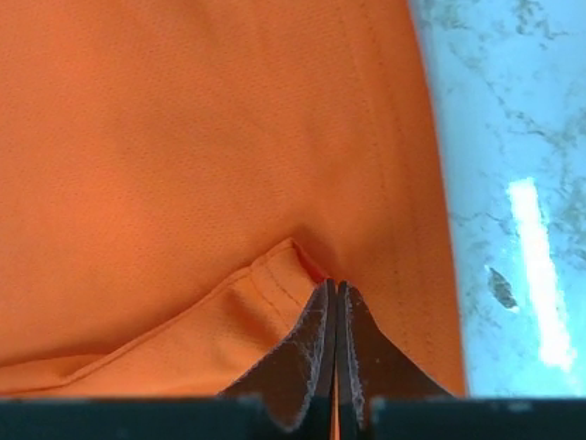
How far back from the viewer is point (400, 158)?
0.149 m

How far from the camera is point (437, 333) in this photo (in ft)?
0.513

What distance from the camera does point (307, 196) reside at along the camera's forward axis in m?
0.159

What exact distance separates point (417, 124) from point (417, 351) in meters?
0.065

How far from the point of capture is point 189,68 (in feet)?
0.529

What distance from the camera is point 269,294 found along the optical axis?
0.162 meters

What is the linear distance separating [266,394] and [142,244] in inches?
4.26

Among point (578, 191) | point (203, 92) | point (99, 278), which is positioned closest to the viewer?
point (578, 191)

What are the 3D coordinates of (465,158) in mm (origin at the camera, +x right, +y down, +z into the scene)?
(47, -17, 147)

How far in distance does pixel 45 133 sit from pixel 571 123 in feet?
0.508

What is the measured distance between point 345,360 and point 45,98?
13.4cm

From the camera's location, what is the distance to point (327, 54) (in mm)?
148

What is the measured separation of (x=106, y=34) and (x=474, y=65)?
0.349 feet

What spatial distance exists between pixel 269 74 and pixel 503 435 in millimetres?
135

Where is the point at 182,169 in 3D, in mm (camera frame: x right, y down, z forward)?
(-33, -15, 168)

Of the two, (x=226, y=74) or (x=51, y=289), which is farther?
(x=51, y=289)

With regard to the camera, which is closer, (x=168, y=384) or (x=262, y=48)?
(x=262, y=48)

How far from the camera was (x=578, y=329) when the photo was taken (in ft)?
0.485

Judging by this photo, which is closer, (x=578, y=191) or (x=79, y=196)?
(x=578, y=191)

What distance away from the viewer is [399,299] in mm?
156

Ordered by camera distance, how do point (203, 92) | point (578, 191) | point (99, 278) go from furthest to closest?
point (99, 278) > point (203, 92) > point (578, 191)

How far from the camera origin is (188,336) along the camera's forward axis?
0.558 ft

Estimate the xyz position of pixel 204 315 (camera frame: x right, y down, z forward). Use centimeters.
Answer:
(-2.6, 2.9, 16.8)
